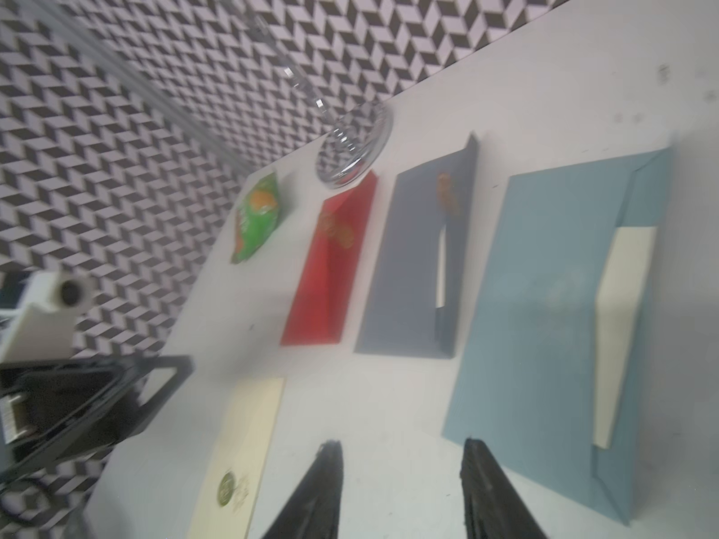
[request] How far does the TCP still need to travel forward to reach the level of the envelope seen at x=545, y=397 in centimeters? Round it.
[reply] 8 cm.
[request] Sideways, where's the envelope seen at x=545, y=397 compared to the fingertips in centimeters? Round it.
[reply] 10 cm to the right.
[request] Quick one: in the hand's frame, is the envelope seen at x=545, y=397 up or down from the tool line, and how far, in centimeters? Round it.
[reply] 6 cm down.
